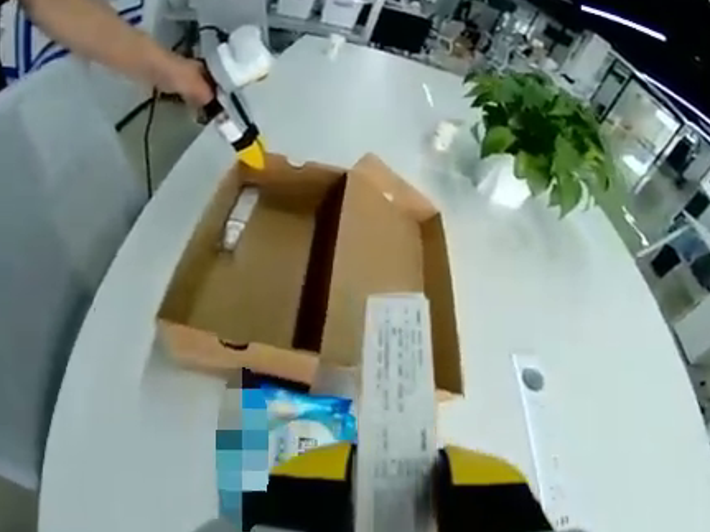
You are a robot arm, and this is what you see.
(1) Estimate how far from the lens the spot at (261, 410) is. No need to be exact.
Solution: 29 cm from the camera.
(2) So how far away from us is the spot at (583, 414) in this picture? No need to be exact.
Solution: 41 cm from the camera.
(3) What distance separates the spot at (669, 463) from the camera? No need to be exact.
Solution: That's 36 cm.
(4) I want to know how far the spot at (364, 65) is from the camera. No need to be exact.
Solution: It's roughly 120 cm from the lens.
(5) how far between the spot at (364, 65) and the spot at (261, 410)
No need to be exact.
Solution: Roughly 130 cm.
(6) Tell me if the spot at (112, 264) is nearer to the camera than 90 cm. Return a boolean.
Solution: true
